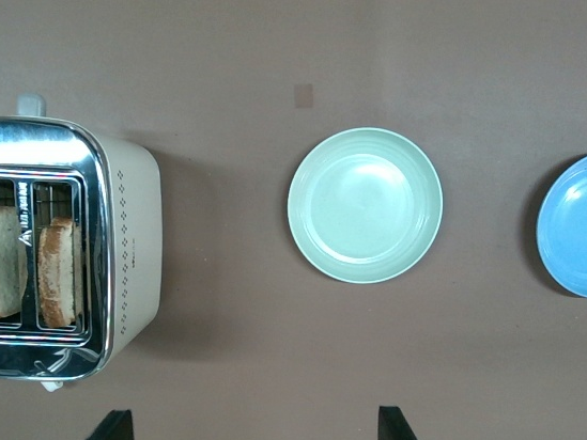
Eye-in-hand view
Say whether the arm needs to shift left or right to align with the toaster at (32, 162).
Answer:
left
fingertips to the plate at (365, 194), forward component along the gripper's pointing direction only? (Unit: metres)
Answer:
0.393 m
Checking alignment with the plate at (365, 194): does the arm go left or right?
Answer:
right
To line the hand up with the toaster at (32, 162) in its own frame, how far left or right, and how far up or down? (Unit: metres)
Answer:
left 0.215 m, up 0.131 m
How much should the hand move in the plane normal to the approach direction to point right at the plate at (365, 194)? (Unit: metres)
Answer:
right 0.116 m, up 0.115 m
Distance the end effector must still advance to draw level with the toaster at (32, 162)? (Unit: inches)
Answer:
8.4 in
